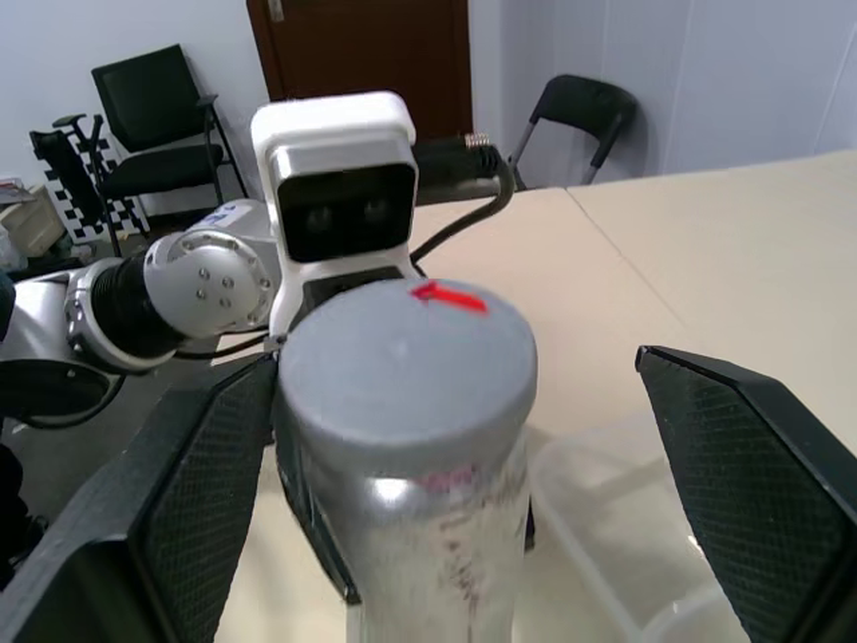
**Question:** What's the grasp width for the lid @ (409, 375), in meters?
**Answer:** About 0.044 m

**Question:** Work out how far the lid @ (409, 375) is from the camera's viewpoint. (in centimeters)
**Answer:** About 8.9 cm

